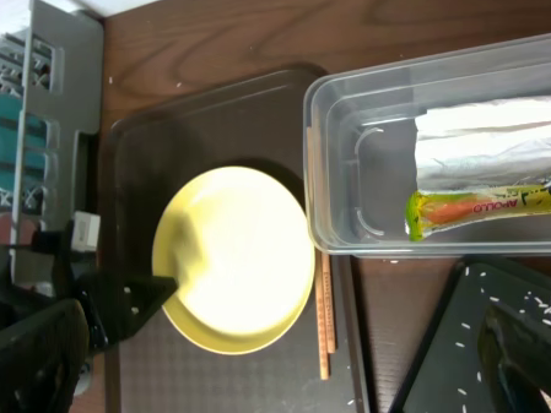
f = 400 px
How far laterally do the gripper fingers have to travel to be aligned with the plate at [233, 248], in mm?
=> 48 mm to the left, more or less.
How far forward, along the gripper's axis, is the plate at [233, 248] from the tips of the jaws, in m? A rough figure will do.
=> Still 0.28 m.
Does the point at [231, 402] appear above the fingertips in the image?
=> No.
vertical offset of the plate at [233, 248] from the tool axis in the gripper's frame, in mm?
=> It's 157 mm down.
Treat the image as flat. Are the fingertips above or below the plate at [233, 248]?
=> The fingertips appear below the plate at [233, 248] in the image.
